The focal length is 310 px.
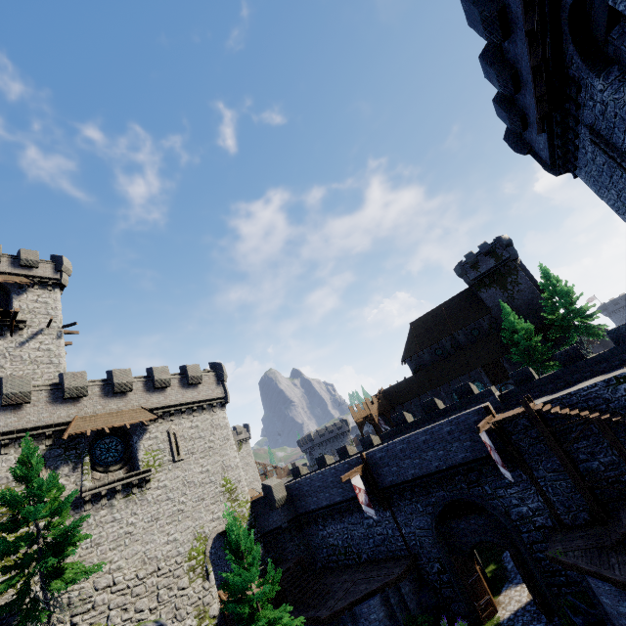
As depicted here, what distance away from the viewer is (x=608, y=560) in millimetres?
13094

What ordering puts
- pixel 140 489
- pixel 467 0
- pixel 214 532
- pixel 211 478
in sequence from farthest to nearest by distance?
1. pixel 211 478
2. pixel 214 532
3. pixel 140 489
4. pixel 467 0

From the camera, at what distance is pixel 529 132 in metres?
15.6

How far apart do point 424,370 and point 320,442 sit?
38527 mm

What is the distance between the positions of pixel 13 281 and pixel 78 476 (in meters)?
19.9

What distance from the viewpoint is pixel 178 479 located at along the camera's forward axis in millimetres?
23859

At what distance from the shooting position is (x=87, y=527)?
18969 millimetres

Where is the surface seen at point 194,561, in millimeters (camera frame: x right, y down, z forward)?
(-8252, 17286, 21734)

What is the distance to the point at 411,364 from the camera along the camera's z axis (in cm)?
5100

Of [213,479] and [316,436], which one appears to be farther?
[316,436]

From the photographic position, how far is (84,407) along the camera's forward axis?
71.7 ft

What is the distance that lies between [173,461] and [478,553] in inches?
1045

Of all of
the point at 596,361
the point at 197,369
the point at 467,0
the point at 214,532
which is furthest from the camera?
the point at 197,369

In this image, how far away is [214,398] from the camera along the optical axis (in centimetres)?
2936

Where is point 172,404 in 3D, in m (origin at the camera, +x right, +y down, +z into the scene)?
(-11.77, 7.67, 26.25)

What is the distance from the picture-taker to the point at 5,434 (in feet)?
60.5

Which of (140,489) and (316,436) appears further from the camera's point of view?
(316,436)

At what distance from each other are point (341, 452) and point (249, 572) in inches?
611

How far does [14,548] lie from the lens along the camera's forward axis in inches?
554

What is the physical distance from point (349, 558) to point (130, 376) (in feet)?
73.9

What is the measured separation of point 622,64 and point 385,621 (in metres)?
27.2

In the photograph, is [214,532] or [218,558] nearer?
[214,532]

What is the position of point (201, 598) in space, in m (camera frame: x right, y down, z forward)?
(-7.32, 18.80, 20.64)
